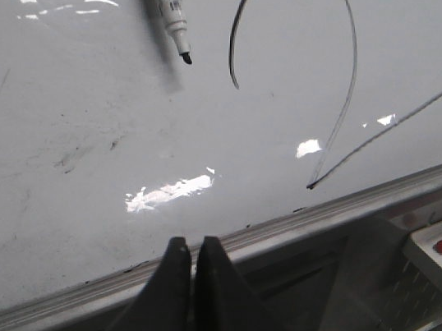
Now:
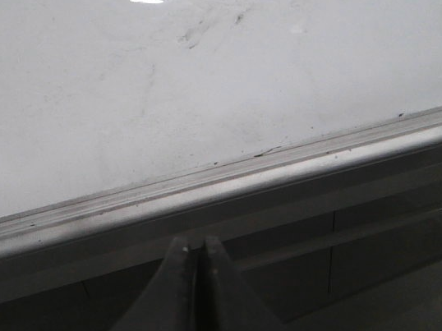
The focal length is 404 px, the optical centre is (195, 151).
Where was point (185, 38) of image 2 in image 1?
[61, 163]
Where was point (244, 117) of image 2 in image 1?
[115, 236]
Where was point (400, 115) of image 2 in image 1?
[247, 226]
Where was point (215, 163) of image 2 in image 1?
[86, 281]
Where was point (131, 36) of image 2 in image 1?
[6, 162]
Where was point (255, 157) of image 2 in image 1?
[125, 273]
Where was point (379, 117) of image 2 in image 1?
[231, 229]
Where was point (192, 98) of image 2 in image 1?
[66, 220]
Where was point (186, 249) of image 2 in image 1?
on the gripper
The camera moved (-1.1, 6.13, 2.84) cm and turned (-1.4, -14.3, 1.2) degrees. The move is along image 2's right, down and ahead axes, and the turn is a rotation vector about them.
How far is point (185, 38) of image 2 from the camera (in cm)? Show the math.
In image 1: (61, 163)
Lens distortion: small
Corrected for the turn = (61, 163) rotated by (1.4, 14.3, -1.2) degrees = (167, 154)
Shift in y = 154 - 38 = 116 px
Pixels from centre = 154 - 151 = 3 px
Depth = (focal length * move down - pixels from centre * move ahead) / shift = (404 * 6.13 - 3 * 2.84) / 116 = (2476.52 - 8.52) / 116 = 2468 / 116 = 21.3 cm
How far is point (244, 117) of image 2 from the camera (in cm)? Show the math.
In image 1: (115, 236)
Lens distortion: small
Corrected for the turn = (115, 236) rotated by (1.4, 14.3, -1.2) degrees = (219, 225)
Shift in y = 225 - 117 = 108 px
Pixels from centre = 225 - 151 = 74 px
Depth = (focal length * move down - pixels from centre * move ahead) / shift = (404 * 6.13 - 74 * 2.84) / 108 = (2476.52 - 210.16) / 108 = 2266.36 / 108 = 21.0 cm
